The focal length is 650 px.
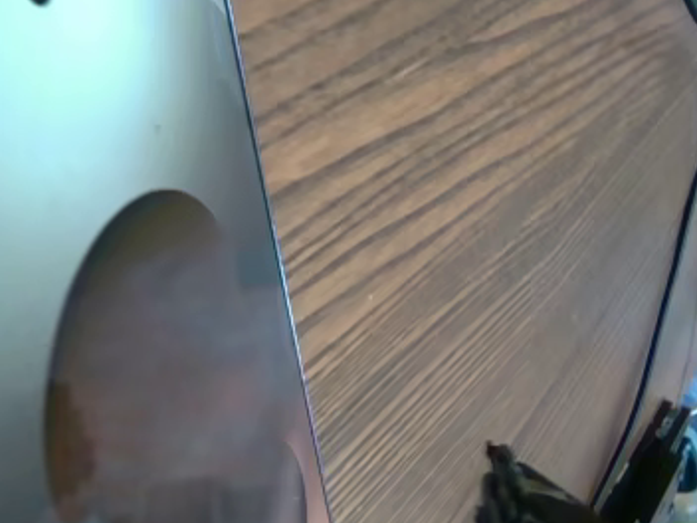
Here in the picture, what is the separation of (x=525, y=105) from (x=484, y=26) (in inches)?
1.49

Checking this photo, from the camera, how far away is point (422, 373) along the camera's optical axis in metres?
0.188

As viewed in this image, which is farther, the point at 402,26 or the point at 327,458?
the point at 327,458

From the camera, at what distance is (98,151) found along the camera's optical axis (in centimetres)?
8.2

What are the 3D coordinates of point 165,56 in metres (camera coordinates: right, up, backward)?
(-0.026, 0.029, -0.088)

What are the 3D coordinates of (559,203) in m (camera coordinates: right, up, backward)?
(0.074, 0.021, -0.237)

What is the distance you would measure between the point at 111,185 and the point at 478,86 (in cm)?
11.1

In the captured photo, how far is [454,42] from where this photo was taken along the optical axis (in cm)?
15.5

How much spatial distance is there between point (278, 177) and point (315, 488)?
0.263 feet

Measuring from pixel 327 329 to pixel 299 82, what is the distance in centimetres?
5.6

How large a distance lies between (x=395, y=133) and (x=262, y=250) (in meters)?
0.047

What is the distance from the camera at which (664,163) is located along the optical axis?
0.339 meters

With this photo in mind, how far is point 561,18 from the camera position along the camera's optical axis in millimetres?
197

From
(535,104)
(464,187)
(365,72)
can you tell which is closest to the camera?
(365,72)

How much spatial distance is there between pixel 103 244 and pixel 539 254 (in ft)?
0.592

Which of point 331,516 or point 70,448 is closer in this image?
point 70,448

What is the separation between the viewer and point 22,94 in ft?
0.236

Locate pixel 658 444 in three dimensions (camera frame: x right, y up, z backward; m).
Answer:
(0.231, -0.138, -0.508)

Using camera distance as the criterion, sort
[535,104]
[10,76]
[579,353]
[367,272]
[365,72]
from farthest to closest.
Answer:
[579,353]
[535,104]
[367,272]
[365,72]
[10,76]

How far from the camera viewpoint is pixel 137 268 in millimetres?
92

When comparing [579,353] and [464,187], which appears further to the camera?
[579,353]

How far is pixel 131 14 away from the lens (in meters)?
0.082

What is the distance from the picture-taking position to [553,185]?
228 mm
